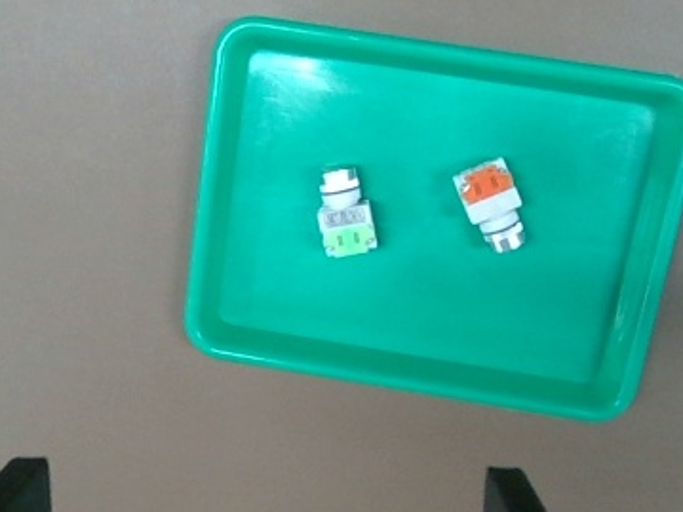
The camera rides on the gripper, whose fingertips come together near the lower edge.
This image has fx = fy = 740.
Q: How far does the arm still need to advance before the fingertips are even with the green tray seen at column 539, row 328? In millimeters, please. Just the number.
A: 393
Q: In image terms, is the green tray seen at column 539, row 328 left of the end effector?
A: No.
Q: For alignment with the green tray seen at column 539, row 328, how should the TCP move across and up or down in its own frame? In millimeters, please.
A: right: 180, down: 46
